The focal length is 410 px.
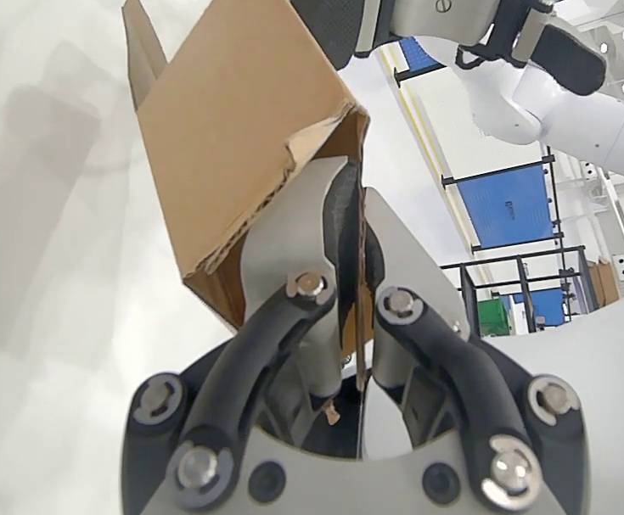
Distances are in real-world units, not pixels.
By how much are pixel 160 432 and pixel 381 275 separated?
5.4 centimetres

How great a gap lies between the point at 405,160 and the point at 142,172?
3027 millimetres

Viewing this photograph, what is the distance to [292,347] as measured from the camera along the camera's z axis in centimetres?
8.6

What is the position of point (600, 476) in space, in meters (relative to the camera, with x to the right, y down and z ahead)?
(0.274, 0.212, 0.379)

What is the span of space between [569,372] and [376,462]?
454 mm

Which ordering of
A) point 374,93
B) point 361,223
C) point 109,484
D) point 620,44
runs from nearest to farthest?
1. point 361,223
2. point 109,484
3. point 374,93
4. point 620,44

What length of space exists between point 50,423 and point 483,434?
9.27 inches

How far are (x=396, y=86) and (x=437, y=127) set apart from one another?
62.3 centimetres

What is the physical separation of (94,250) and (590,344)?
46.6 centimetres

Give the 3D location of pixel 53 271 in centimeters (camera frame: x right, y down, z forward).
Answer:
(-14.1, 0.7, 23.8)

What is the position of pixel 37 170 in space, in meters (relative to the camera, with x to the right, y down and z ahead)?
(-0.153, -0.048, 0.234)

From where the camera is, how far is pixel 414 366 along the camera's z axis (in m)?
0.084

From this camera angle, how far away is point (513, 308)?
9.659 ft

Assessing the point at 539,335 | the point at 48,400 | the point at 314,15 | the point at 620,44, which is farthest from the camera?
the point at 620,44

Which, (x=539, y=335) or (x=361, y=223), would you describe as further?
(x=539, y=335)

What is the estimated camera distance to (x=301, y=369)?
0.302ft

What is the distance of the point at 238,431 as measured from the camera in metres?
0.070

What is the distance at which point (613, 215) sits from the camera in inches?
178.48

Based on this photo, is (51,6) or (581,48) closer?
(581,48)

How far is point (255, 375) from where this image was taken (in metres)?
0.078

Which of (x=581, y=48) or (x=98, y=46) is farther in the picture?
(x=98, y=46)

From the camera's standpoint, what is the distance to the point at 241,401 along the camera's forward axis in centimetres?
7.4

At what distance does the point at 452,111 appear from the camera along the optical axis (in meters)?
3.453
